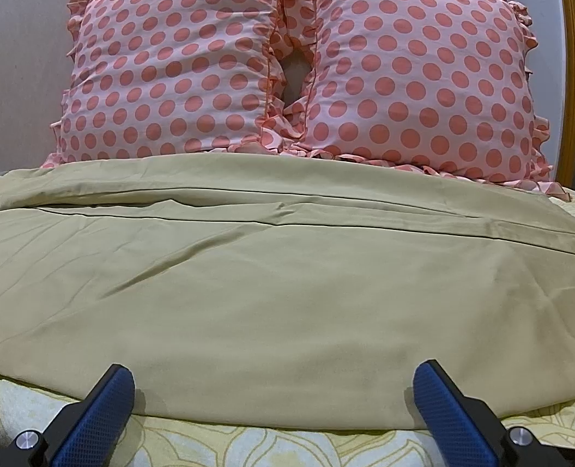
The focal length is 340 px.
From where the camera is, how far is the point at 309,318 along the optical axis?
0.454 ft

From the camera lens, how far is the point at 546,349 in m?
0.110

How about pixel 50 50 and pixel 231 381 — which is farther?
pixel 50 50

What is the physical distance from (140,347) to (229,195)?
0.176 m

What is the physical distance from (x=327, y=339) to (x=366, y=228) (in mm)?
122

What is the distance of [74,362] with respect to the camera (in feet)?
0.344

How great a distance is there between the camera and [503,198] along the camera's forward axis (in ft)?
1.023

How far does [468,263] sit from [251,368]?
0.145 m

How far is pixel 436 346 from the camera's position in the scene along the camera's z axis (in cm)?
11.8

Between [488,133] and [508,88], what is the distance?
0.098 meters

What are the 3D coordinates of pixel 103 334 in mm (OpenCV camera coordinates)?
(-78, 41, 122)

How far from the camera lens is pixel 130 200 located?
0.934 feet

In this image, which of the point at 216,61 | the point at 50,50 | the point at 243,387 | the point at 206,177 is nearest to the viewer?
the point at 243,387

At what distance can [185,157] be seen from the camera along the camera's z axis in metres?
0.385

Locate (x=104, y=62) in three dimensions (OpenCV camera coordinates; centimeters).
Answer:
(-32.4, -32.1, 48.6)

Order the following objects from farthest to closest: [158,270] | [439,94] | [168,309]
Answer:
[439,94] > [158,270] > [168,309]

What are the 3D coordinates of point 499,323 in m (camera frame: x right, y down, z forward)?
(0.097, 0.038, 0.126)

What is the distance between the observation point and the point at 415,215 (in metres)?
0.250

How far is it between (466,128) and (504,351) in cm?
38.9

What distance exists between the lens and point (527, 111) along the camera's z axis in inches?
15.89

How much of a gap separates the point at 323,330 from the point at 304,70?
0.547 metres

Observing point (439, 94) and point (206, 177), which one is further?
point (439, 94)

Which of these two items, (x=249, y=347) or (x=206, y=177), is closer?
(x=249, y=347)
